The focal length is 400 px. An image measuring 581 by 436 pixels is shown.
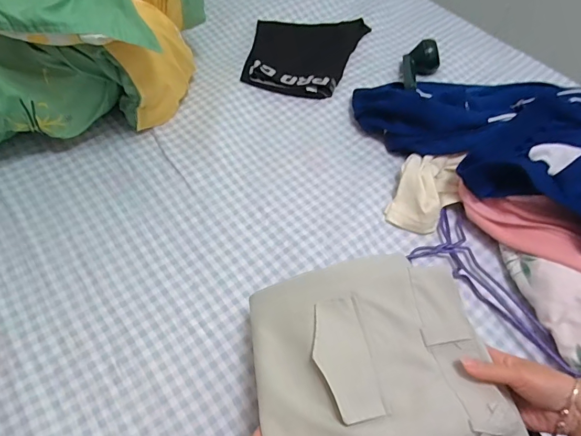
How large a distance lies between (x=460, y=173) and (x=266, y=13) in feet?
2.122

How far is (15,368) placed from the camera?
0.538m

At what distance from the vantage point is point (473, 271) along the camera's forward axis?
2.096 ft

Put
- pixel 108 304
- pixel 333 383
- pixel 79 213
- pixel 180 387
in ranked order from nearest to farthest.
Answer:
1. pixel 333 383
2. pixel 180 387
3. pixel 108 304
4. pixel 79 213

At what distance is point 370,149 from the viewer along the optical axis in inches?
30.84

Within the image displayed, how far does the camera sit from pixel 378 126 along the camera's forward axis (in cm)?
76.4

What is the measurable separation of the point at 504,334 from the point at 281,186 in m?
0.425

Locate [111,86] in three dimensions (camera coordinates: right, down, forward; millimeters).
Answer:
(-315, -233, 712)

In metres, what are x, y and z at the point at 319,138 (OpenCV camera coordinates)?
(0.058, -0.158, 0.802)

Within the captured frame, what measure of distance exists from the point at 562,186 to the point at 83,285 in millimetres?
734

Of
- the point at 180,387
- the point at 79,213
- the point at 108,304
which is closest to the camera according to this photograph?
the point at 180,387

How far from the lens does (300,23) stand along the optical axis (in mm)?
988

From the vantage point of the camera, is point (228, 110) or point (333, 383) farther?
point (228, 110)

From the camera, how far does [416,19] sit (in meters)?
1.006

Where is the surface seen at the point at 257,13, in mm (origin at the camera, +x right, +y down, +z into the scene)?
(-83, -508, 1000)

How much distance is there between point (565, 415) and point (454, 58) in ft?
2.544

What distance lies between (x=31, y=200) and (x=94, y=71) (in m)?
0.245

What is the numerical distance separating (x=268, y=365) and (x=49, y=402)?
301 mm

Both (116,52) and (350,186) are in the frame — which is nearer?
(116,52)

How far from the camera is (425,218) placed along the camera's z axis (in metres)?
0.665

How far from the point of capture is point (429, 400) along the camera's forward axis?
16.26 inches

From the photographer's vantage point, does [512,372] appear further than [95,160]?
No

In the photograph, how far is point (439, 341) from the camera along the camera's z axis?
449 mm
